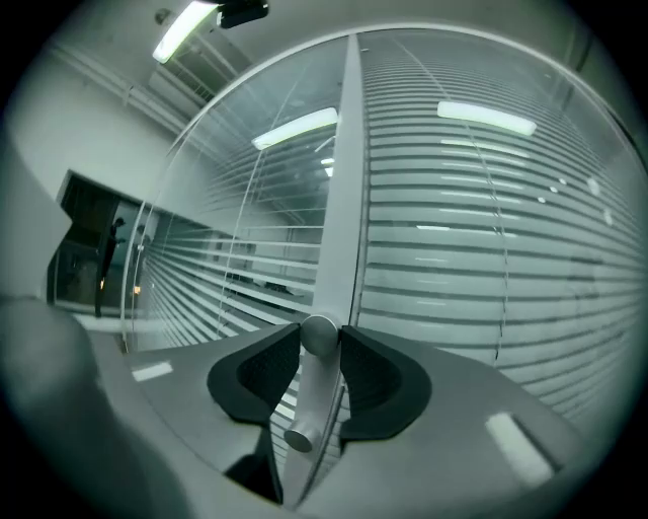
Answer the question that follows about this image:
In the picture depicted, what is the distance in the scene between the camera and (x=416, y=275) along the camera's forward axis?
0.128 metres

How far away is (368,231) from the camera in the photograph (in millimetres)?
152

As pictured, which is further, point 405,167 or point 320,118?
point 320,118

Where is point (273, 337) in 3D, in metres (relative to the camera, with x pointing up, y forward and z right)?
(-0.052, 0.088, -0.033)

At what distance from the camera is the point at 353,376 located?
0.290ft

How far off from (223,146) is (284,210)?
1.289 ft

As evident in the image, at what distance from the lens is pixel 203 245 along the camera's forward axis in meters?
0.271

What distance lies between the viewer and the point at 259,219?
0.219 m

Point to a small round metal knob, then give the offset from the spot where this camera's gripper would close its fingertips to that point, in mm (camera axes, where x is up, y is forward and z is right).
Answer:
[319,335], offset (-12, 11, 3)

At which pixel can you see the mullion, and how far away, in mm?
[338,203], 138 mm

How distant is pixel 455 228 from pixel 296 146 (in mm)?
258

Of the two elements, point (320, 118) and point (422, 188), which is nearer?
point (422, 188)

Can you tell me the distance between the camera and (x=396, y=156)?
15.7 cm

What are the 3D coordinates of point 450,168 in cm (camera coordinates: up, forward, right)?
(9.9, 13.0, 14.2)

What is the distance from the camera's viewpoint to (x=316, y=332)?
0.388ft

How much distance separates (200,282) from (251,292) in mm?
152

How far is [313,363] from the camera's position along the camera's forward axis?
11.5 centimetres

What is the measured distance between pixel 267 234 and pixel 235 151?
294mm

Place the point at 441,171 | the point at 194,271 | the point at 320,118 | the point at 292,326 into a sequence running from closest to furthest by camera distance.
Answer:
the point at 292,326
the point at 441,171
the point at 320,118
the point at 194,271
